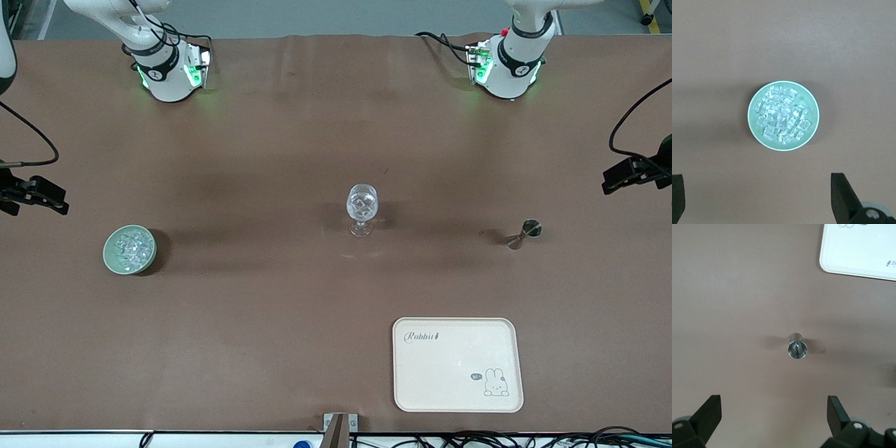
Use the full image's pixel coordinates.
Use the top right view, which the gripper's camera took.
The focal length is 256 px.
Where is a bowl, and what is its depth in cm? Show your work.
Pixel: (752, 117)
Edge pixels: (747, 115), (819, 115)
Size in pixels = 819 − 747 = 72 px
Actual size ≈ 13.8 cm
Distance from the camera = focal length × actual size / size in pixels = 256 × 13.8 / 72 = 49.1 cm
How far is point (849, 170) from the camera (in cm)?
54.3
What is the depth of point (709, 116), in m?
0.535
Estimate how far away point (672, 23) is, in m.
0.517
